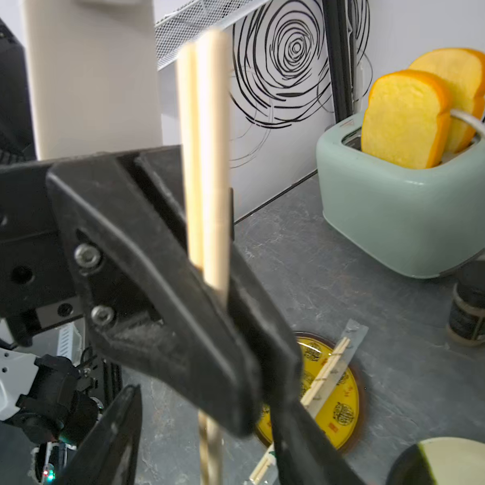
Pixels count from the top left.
(1) When adding a border on one side to centre the dark spice jar, which side is left without a border, right or left?
Solution: Left.
(2) Is a rightward sweep from the image centre the one that risks meeting the dark spice jar?
Solution: Yes.
